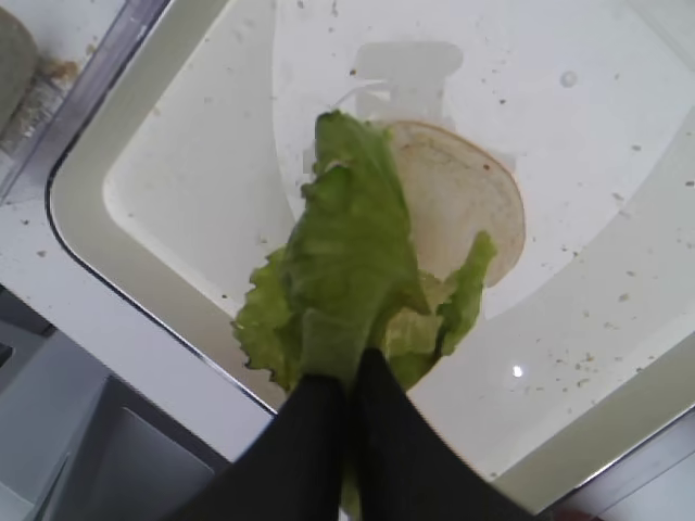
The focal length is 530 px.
> Does the point at <96, 384> or the point at <91, 143> sit farther from the camera?
That would be the point at <96, 384>.
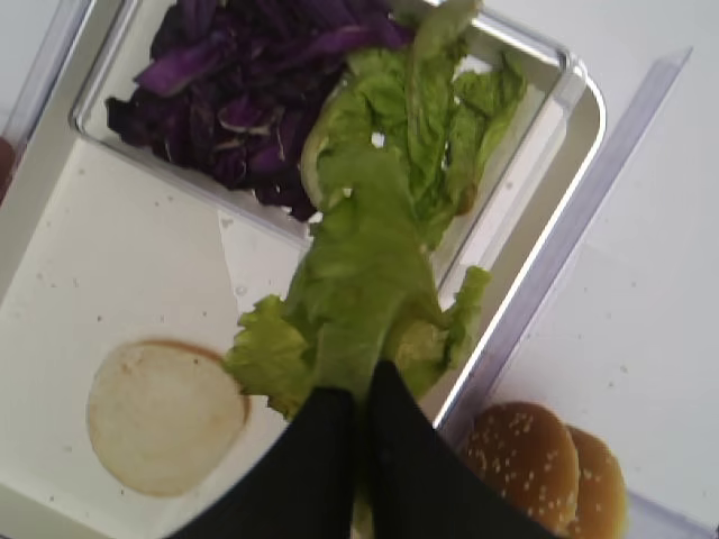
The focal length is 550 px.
> Does the point at <570, 113> or the lettuce leaf at pixel <365, 286> sit farther from the camera?
That would be the point at <570, 113>.
